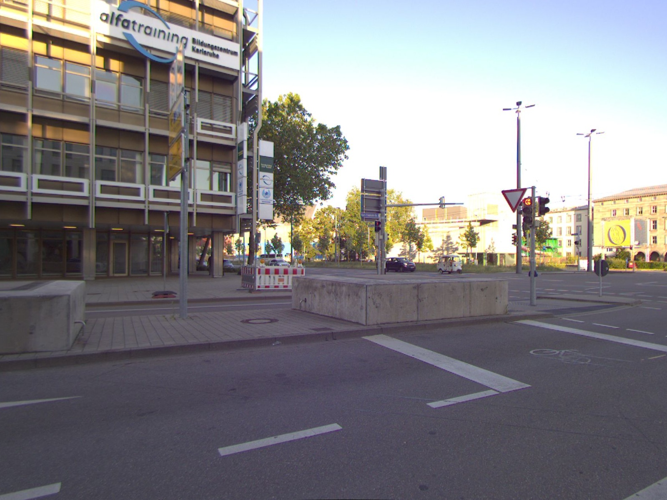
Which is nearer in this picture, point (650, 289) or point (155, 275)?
point (650, 289)

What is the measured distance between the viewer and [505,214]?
7850 cm

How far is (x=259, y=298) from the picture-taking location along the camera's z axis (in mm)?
14781

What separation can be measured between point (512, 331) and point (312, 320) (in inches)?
148

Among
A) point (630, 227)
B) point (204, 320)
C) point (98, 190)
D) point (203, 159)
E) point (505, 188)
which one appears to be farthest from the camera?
point (630, 227)

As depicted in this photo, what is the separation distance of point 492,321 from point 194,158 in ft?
72.1

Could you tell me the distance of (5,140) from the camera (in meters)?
22.3

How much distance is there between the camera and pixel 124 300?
13891mm

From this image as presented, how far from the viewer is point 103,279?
75.7 ft

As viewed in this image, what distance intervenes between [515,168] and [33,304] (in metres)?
37.4

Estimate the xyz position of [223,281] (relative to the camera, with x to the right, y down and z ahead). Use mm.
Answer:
(-5910, 1610, 22437)

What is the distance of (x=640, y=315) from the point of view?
9502mm

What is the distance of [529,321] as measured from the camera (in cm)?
854

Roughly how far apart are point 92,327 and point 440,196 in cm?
2774

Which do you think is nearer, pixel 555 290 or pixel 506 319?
pixel 506 319

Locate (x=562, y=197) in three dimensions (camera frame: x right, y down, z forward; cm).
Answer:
(2285, -506, 4011)

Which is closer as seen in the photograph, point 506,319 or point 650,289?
point 506,319

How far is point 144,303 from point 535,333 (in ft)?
36.8

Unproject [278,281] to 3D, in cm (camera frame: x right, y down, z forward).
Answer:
(-235, 132, 1780)

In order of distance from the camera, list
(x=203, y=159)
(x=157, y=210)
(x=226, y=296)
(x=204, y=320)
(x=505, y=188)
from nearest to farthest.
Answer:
(x=204, y=320) < (x=505, y=188) < (x=226, y=296) < (x=157, y=210) < (x=203, y=159)

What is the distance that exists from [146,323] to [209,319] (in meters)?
1.11

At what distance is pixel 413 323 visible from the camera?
7.77 metres

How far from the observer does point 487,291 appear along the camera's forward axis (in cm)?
911
